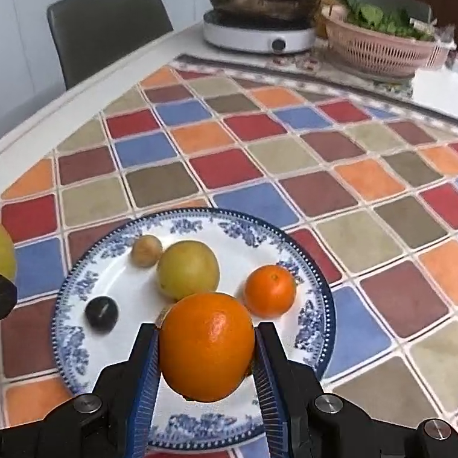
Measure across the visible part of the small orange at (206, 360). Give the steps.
Physical size ~ 3.3 cm
Opposite edges: (206, 292), (206, 402)
Apparent size = 402 - 292 = 110 px
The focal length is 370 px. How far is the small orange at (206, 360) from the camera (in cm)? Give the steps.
Distance = focal length * physical size / apparent size = 370 * 3.3 / 110 = 11.1 cm
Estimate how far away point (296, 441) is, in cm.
6.5
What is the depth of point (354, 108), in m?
0.54
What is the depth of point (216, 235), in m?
0.34
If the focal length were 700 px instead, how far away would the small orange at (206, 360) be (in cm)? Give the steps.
Distance = focal length * physical size / apparent size = 700 * 3.3 / 110 = 21.0 cm
